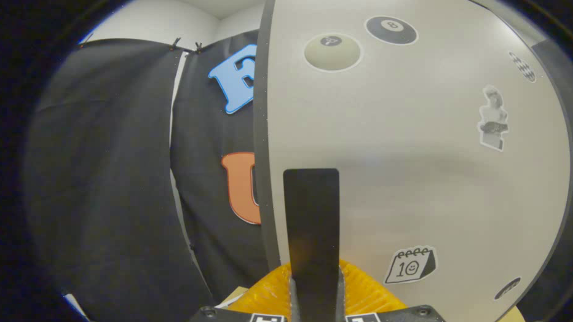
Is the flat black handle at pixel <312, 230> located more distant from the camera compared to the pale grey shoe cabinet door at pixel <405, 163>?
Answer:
No.
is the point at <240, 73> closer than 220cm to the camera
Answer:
Yes.
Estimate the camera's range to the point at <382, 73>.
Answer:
About 14.0cm.
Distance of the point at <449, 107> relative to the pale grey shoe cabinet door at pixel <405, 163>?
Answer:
It comes to 7.5cm.
